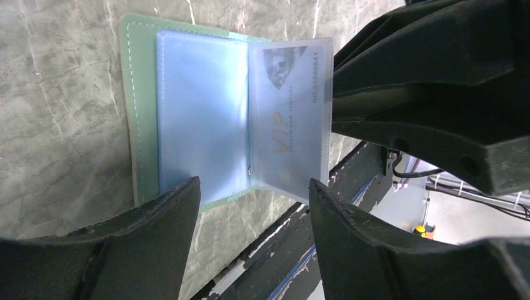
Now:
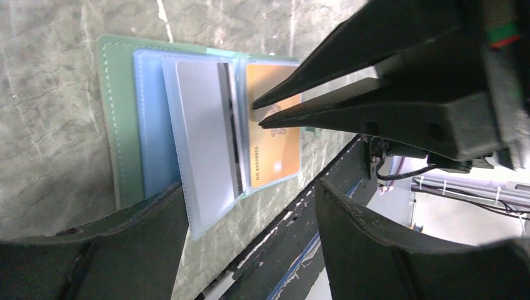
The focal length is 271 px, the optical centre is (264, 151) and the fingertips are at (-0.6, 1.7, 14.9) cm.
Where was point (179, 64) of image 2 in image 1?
[201, 47]
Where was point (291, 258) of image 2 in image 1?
[302, 250]
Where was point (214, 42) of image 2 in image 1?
[237, 26]
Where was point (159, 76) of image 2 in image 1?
[181, 59]
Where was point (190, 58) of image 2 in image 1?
[212, 41]
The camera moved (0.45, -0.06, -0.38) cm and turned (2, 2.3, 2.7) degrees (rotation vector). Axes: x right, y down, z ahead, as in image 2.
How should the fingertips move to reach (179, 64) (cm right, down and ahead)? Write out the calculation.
In image 1: (201, 47)
Lens distortion: small
Corrected for the turn = (201, 47) rotated by (-2, -2.3, -2.7) degrees = (186, 60)
Shift in x = 186 − 179 = 7 px, too small to triangulate
Depth by eye ≈ 13.0 cm
Right of the camera = (x − centre x) × depth / focal length = (179 − 264) × 13.0 / 271 = -4.1 cm
Down from the camera = (y − centre y) × depth / focal length = (64 − 151) × 13.0 / 271 = -4.2 cm
From the fingertips = (right, down, depth) − fingertips = (-4.1, -4.2, 13.0) − (-0.6, 1.7, 14.9) = (-3.5, -5.9, -1.9) cm
Between the fingers? no
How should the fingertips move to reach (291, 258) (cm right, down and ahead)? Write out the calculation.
In image 1: (302, 250)
Lens distortion: small
Corrected for the turn = (302, 250) rotated by (-2, -2.3, -2.7) degrees = (296, 259)
Shift in x = 296 − 291 = 5 px, too small to triangulate
Depth by eye ≈ 27.4 cm
Right of the camera = (x − centre x) × depth / focal length = (291 − 264) × 27.4 / 271 = 2.7 cm
Down from the camera = (y − centre y) × depth / focal length = (258 − 151) × 27.4 / 271 = 10.8 cm
From the fingertips = (right, down, depth) − fingertips = (2.7, 10.8, 27.4) − (-0.6, 1.7, 14.9) = (3.3, 9.1, 12.5) cm
Between the fingers? no
